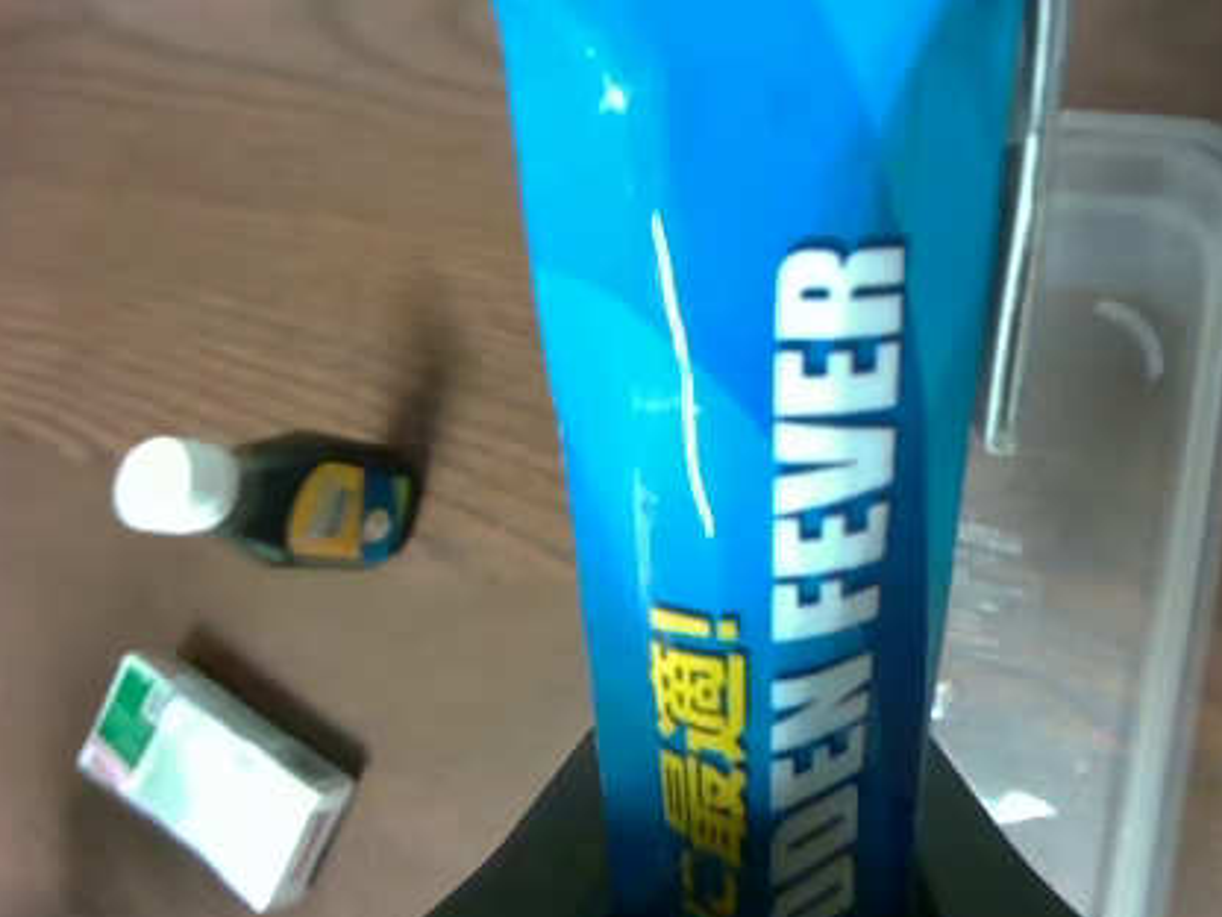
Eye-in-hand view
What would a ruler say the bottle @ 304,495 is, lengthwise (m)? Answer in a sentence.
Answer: The span of the bottle @ 304,495 along its longest direction is 0.111 m.
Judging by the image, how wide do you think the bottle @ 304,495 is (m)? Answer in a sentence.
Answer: Measured across, the bottle @ 304,495 comes to 0.043 m.
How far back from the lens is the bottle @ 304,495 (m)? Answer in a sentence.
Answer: The depth at the bottle @ 304,495 is 0.344 m.
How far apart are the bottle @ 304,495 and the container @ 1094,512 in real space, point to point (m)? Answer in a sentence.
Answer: Measured in 3D, the distance from the bottle @ 304,495 to the container @ 1094,512 is 0.275 m.
